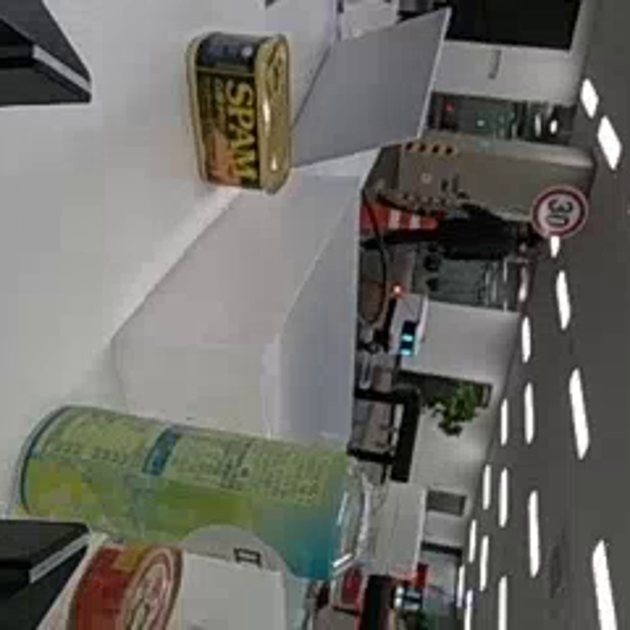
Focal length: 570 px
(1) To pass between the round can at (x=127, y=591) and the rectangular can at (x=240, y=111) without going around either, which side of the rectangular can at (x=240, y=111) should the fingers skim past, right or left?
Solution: left
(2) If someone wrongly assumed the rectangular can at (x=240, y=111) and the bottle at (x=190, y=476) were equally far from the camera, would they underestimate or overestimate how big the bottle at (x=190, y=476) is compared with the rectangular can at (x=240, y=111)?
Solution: overestimate
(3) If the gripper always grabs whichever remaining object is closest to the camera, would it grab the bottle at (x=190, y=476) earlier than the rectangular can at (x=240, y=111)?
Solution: yes
